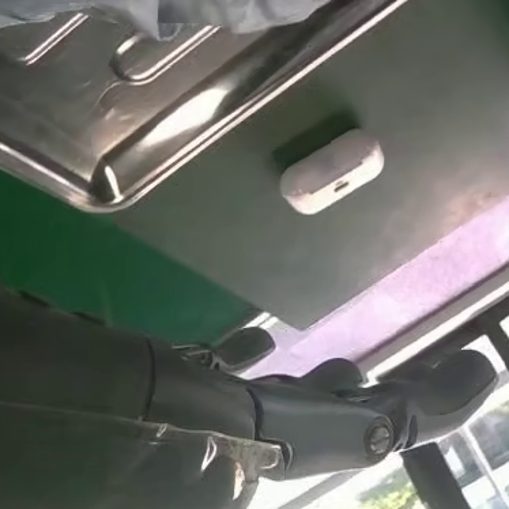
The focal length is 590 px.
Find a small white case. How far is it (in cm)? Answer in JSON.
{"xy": [332, 172], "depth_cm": 46.1}
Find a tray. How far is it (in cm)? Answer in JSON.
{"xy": [174, 131], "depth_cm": 29.7}
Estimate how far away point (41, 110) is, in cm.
27.0
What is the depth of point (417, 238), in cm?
64.4
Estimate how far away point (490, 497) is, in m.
2.467
